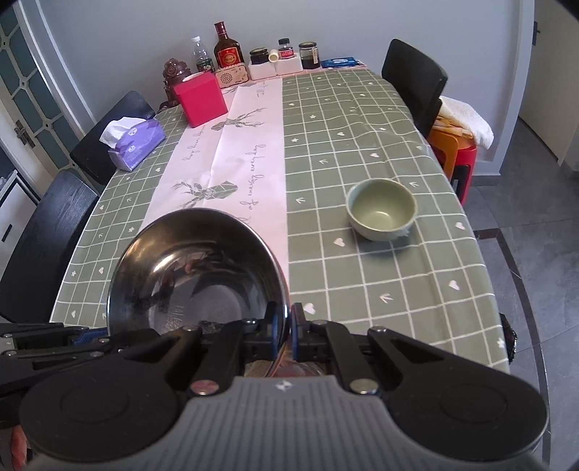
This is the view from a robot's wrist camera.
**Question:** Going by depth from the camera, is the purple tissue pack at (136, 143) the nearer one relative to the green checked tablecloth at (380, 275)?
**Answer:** no

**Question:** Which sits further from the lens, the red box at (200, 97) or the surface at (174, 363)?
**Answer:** the red box at (200, 97)

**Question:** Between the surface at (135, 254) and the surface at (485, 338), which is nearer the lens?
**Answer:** the surface at (135, 254)

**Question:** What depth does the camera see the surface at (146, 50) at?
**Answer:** 775 millimeters

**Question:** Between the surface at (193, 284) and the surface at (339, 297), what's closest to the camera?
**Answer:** the surface at (193, 284)

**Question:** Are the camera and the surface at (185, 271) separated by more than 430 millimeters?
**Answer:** no

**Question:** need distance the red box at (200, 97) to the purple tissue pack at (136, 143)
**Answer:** 217 millimeters

